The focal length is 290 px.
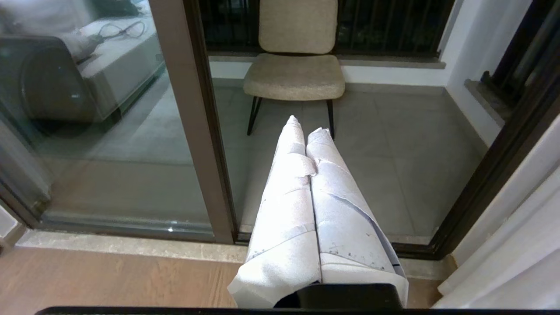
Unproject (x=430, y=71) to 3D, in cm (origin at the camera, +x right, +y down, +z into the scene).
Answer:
(117.6, -71.3, 219.6)

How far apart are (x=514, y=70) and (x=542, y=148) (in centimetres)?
124.8

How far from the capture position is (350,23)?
2.10m

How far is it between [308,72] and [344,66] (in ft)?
1.82

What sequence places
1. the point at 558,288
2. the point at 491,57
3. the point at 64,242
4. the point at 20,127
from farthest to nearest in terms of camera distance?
the point at 491,57 > the point at 64,242 > the point at 20,127 > the point at 558,288

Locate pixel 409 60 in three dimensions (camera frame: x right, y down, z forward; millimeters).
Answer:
(1003, -798, 2179)

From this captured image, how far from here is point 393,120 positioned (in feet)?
6.53

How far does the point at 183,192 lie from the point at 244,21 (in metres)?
1.63

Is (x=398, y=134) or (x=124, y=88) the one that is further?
(x=398, y=134)

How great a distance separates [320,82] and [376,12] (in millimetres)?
811

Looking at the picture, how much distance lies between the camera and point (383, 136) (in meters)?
1.90

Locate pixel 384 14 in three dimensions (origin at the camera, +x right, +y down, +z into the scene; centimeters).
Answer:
(76.1, -108.2, 203.6)

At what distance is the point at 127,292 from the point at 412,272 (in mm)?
1213

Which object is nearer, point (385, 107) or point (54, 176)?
point (54, 176)

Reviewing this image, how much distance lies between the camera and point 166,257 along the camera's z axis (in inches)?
49.24

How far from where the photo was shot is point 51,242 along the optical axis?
130.1 cm

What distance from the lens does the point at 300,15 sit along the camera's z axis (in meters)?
1.90

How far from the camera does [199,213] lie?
1220 millimetres

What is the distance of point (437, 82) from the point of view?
7.338 feet

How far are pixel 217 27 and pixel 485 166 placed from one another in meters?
2.12

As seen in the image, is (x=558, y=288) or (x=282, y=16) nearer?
(x=558, y=288)

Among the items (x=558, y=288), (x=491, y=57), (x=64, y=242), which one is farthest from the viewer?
(x=491, y=57)

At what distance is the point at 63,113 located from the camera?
90.8 cm
